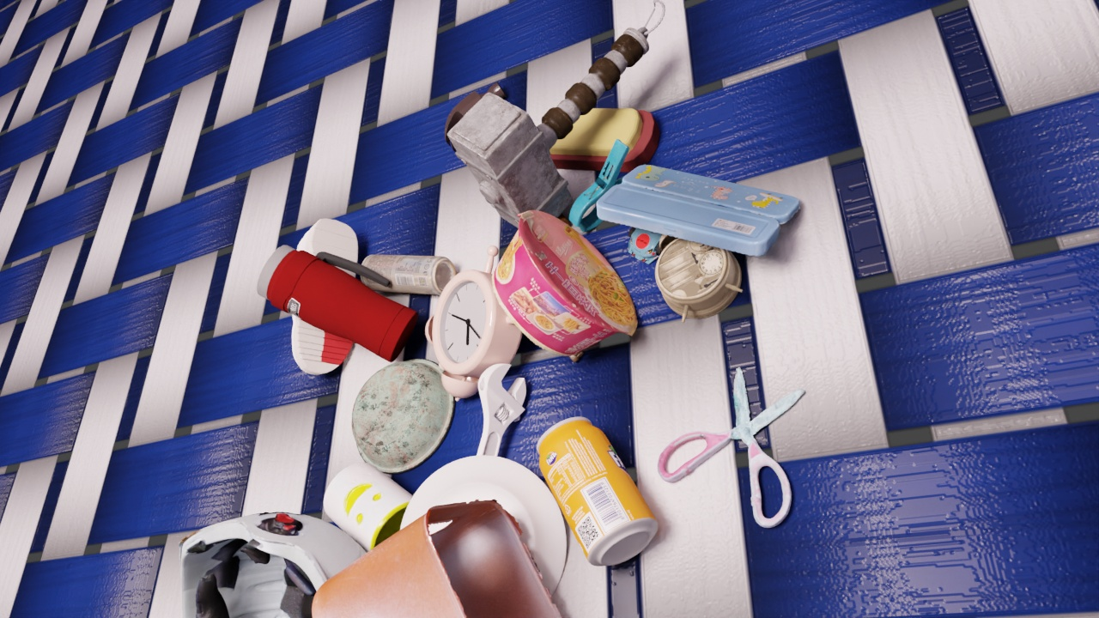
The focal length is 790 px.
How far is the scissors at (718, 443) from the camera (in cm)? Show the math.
Edges: (662, 450), (790, 511)
True size across the line of sight ≈ 14.2 cm
Apparent size = √((790 − 662)² + (511 − 450)²) = 142 px
Distance = focal length × true size / apparent size = 790 × 14.2 / 142 = 79.0 cm
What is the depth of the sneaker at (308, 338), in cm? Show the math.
Edges: (330, 218), (319, 375)
True size across the line of sight ≈ 23.0 cm
Apparent size = √((330 − 319)² + (375 − 218)²) = 157 px
Distance = focal length × true size / apparent size = 790 × 23.0 / 157 = 115.7 cm
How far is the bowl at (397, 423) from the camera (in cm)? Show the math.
Edges: (403, 360), (402, 472)
True size across the line of sight ≈ 14.4 cm
Apparent size = √((403 − 402)² + (472 − 360)²) = 112 px
Distance = focal length × true size / apparent size = 790 × 14.4 / 112 = 101.6 cm
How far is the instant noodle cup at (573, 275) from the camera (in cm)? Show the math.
Edges: (532, 210), (629, 335)
True size across the line of sight ≈ 18.2 cm
Apparent size = √((629 − 532)² + (335 − 210)²) = 158 px
Distance = focal length × true size / apparent size = 790 × 18.2 / 158 = 91.0 cm
